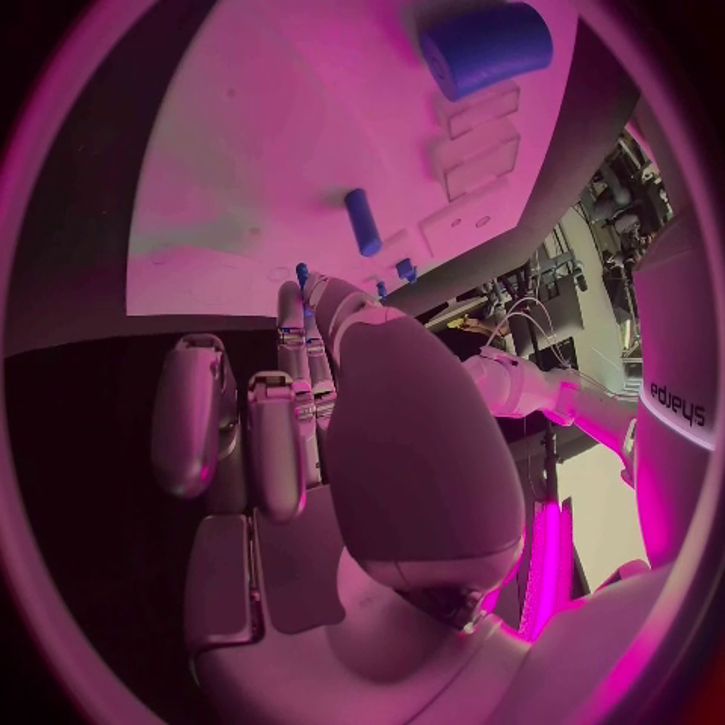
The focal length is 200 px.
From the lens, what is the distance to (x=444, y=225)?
208 mm

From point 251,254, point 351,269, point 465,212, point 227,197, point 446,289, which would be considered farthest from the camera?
point 446,289

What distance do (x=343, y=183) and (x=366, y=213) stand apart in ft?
0.098

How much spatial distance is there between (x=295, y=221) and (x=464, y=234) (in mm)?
232

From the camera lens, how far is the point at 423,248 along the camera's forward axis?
0.827 ft

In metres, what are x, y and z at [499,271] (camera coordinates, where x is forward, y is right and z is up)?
(0.530, 0.452, 0.231)

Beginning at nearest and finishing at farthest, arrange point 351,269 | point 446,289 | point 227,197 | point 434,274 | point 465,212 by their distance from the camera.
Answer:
1. point 227,197
2. point 465,212
3. point 351,269
4. point 434,274
5. point 446,289

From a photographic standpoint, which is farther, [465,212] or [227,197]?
[465,212]

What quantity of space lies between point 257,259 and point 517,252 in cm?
59.8

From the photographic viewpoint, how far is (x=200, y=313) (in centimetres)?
19.5

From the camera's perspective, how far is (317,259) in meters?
0.208

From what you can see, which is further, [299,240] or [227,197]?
[299,240]

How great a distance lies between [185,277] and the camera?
13.5 centimetres

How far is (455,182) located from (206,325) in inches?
12.55

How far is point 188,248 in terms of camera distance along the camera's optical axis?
11.2cm

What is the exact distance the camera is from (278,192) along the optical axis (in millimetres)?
113

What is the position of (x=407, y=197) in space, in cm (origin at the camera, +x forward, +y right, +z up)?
(15.8, 4.5, 12.0)

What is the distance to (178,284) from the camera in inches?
5.42

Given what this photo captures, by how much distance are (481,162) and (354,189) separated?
103mm

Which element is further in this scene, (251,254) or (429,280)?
(429,280)

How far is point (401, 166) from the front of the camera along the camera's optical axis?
125 millimetres

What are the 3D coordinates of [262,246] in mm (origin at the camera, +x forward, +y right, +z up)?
(154, -82, 79)

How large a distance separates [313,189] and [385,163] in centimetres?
5.4
